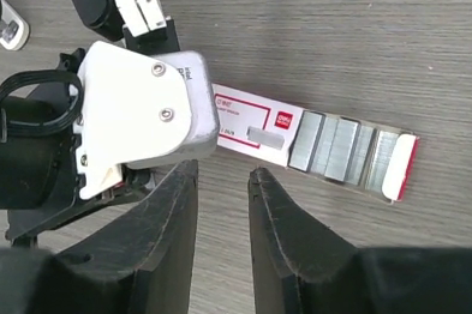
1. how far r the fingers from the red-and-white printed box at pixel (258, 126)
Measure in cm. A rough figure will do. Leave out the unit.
15
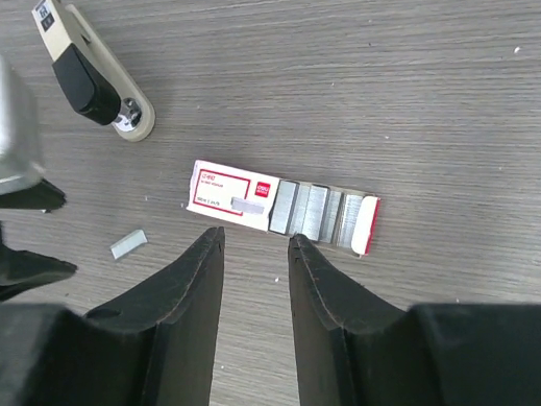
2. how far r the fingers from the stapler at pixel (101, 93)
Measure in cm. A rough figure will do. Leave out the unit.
20
